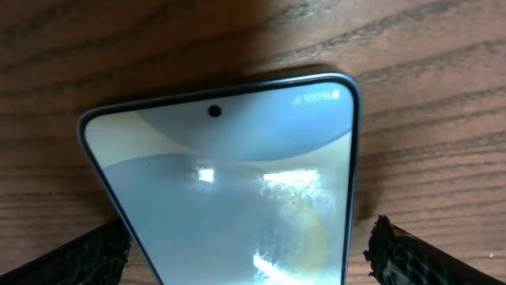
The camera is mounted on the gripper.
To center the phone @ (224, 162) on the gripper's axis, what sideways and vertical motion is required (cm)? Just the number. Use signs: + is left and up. [+0.7, +3.5]
